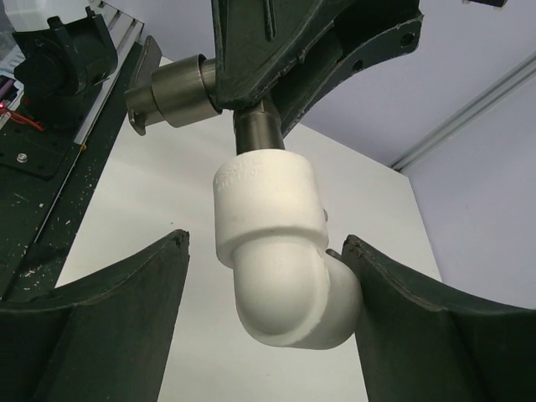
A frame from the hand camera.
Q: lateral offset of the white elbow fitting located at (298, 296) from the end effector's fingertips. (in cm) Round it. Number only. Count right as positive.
+1
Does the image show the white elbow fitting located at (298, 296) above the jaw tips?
no
